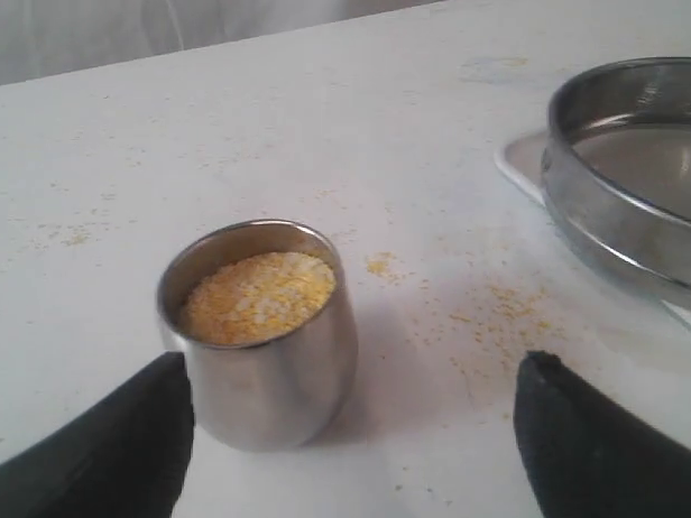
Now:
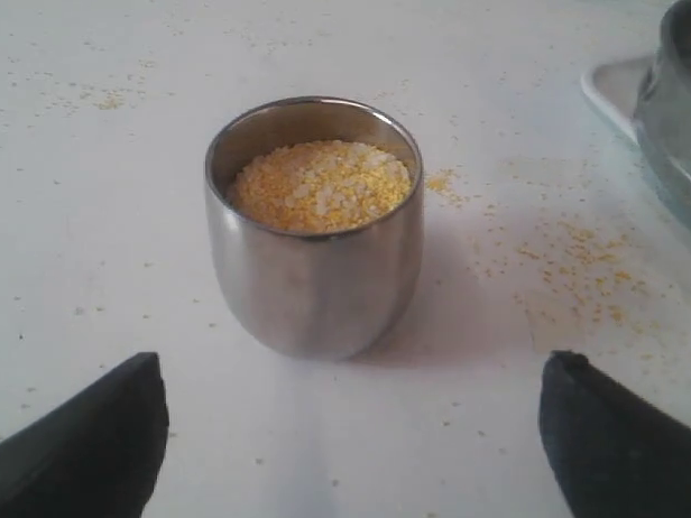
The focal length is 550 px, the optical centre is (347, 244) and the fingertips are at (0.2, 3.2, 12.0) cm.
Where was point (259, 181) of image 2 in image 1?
[207, 300]
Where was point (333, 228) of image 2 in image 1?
[271, 333]
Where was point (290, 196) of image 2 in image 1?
[233, 310]
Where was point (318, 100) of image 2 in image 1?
[252, 223]
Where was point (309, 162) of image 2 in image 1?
[249, 276]
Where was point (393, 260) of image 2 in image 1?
[327, 351]
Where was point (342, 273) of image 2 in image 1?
[283, 370]
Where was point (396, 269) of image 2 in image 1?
[332, 358]
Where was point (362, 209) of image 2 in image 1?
[295, 312]
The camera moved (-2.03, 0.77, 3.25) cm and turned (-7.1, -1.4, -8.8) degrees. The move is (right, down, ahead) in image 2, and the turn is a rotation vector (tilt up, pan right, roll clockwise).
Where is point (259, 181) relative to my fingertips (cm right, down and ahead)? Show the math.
Same point in image 1: (207, 300)
Lens distortion: small
Corrected for the turn = (207, 300) rotated by (7.1, 1.4, 8.8) degrees = (220, 211)
Disparity in x = 220 - 259 = -39 px
Pixels from centre = 220 - 347 = -127 px
Depth = (focal length * move right - pixels from centre * move ahead) / disparity = (550 * (-2.03) - (-127) * 3.25) / (-39) = (-1116.5 - (-412.75)) / (-39) = -703.75 / (-39) = 18.0 cm
Right of the camera = (x - centre x) * depth / focal length = (259 - 347) * 18.0 / 550 = -2.9 cm
Down from the camera = (y - centre y) * depth / focal length = (181 - 244) * 18.0 / 550 = -2.1 cm
From the fingertips = (right, down, depth) - fingertips = (-2.9, -2.1, 18.0) - (0.2, 3.2, 12.0) = (-3.1, -5.3, 6.0) cm
Is that point where the fingertips would close? no
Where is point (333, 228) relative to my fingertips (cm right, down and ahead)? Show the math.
Same point in image 1: (271, 333)
Lens distortion: small
Corrected for the turn = (271, 333) rotated by (7.1, 1.4, 8.8) degrees = (278, 253)
Disparity in x = 278 - 333 = -55 px
Pixels from centre = 278 - 347 = -69 px
Depth = (focal length * move right - pixels from centre * move ahead) / disparity = (550 * (-2.03) - (-69) * 3.25) / (-55) = (-1116.5 - (-224.25)) / (-55) = -892.25 / (-55) = 16.2 cm
Right of the camera = (x - centre x) * depth / focal length = (333 - 347) * 16.2 / 550 = -0.4 cm
Down from the camera = (y - centre y) * depth / focal length = (228 - 244) * 16.2 / 550 = -0.5 cm
From the fingertips = (right, down, depth) - fingertips = (-0.4, -0.5, 16.2) - (0.2, 3.2, 12.0) = (-0.6, -3.7, 4.2) cm
Is that point where the fingertips would close? no
